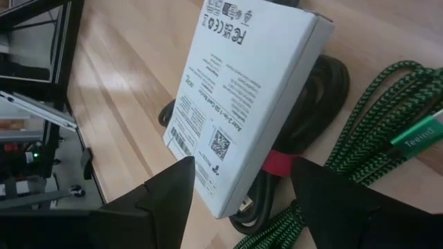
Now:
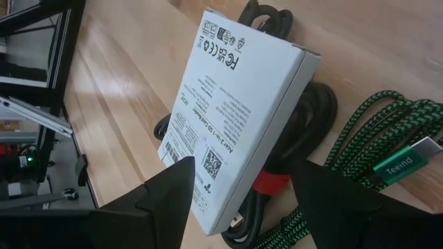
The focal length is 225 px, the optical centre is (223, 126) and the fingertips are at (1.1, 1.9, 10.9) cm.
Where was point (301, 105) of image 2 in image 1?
[311, 81]
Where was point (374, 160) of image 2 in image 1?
[391, 134]
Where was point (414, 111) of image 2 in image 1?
[436, 79]
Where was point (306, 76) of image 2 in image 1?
[319, 44]
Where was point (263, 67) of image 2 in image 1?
[272, 38]
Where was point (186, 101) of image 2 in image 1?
[191, 83]
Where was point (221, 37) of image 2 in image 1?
[226, 13]
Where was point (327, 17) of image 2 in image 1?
out of view
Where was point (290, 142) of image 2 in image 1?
[300, 121]
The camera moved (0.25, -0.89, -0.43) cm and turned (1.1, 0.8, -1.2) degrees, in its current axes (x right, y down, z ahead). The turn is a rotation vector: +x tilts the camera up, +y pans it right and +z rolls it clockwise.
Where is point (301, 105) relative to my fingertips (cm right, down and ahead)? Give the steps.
Match in image 1: (311, 81)
Lens distortion: small
Without the rotation = (311, 81) rotated by (-1.1, -0.8, 1.2) degrees = (308, 88)
Disparity in y = 88 - 105 = -17 px
Pixels from centre = 88 - 126 = -38 px
Depth = (focal length · move down - pixels from centre · move ahead) / disparity = (225 · (-0.89) - (-38) · (-0.43)) / (-17) = (-200.25 - 16.34) / (-17) = -216.59 / (-17) = 12.7 cm
Right of the camera = (x - centre x) · depth / focal length = (301 - 223) · 12.7 / 225 = 4.4 cm
Down from the camera = (y - centre y) · depth / focal length = (105 - 126) · 12.7 / 225 = -1.2 cm
From the fingertips = (right, down, depth) - fingertips = (4.4, -1.2, 12.7) - (1.1, 1.9, 10.9) = (3.3, -3.1, 1.8) cm
Would the fingertips close on that exact spot? no
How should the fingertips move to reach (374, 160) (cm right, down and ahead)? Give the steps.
Match in image 1: (391, 134)
Lens distortion: small
Without the rotation = (391, 134) rotated by (-1.1, -0.8, 1.2) degrees = (386, 142)
Disparity in y = 142 - 160 = -18 px
Pixels from centre = 142 - 126 = 16 px
Depth = (focal length · move down - pixels from centre · move ahead) / disparity = (225 · (-0.89) - 16 · (-0.43)) / (-18) = (-200.25 - (-6.88)) / (-18) = -193.37 / (-18) = 10.7 cm
Right of the camera = (x - centre x) · depth / focal length = (374 - 223) · 10.7 / 225 = 7.2 cm
Down from the camera = (y - centre y) · depth / focal length = (160 - 126) · 10.7 / 225 = 1.6 cm
From the fingertips = (right, down, depth) - fingertips = (7.2, 1.6, 10.7) - (1.1, 1.9, 10.9) = (6.1, -0.3, -0.2) cm
Would the fingertips close on that exact spot? no
